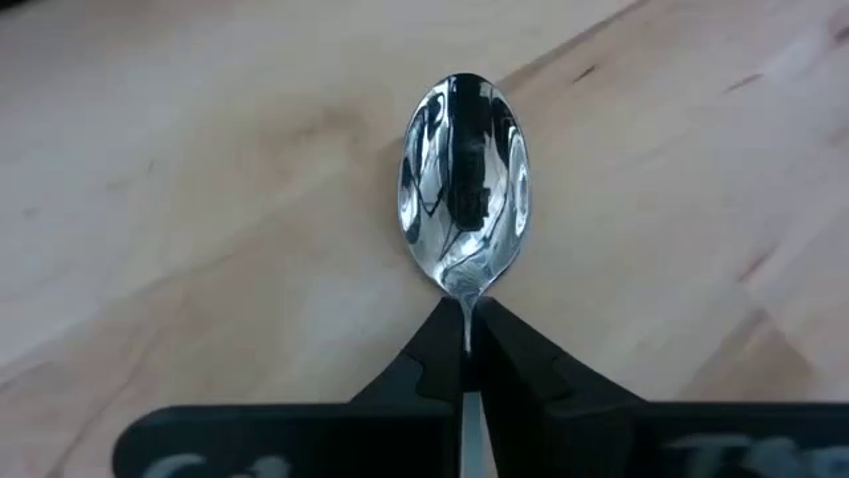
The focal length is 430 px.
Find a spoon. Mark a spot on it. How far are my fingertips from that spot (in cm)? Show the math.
Where the fingertips would meet: pixel (468, 318), depth ≈ 11.0 cm
Spoon: pixel (464, 194), depth ≈ 10.7 cm
Forward = object depth - fingertip depth = 10.7 - 11.0 = -0.3 cm
Right of the fingertips ≈ -0.1 cm
Down from the fingertips ≈ -3.1 cm
Straight-line distance = √(forward² + right² + down²) = √((-0.3)² + (-0.1)² + (-3.1)²) = 3.1 cm
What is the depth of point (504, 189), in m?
0.107
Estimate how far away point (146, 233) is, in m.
0.113
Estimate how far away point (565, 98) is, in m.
0.137
